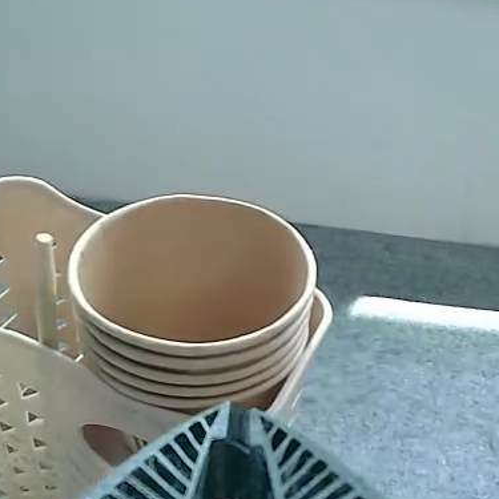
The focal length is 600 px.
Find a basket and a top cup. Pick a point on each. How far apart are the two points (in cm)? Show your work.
Basket: at (20, 398), depth: about 20.7 cm
Top cup: at (182, 274), depth: about 22.0 cm
Offset in the image plane: about 6.9 cm
Depth offset = 22.0 - 20.7 = 1.3 cm
Straight-line distance = sqrt(offset in the image plane^2 + depth offset^2) = sqrt(6.9^2 + 1.3^2) = 7.0 cm
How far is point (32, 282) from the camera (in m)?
0.27
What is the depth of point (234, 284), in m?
0.22
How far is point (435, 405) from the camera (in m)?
0.40
